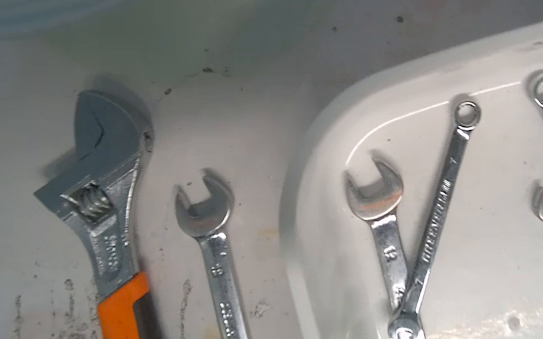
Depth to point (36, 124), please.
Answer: about 23.3cm
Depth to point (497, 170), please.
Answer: about 18.6cm
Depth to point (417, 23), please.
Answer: about 18.4cm
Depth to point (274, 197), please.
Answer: about 21.3cm
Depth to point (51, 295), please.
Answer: about 24.6cm
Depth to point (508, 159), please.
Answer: about 18.4cm
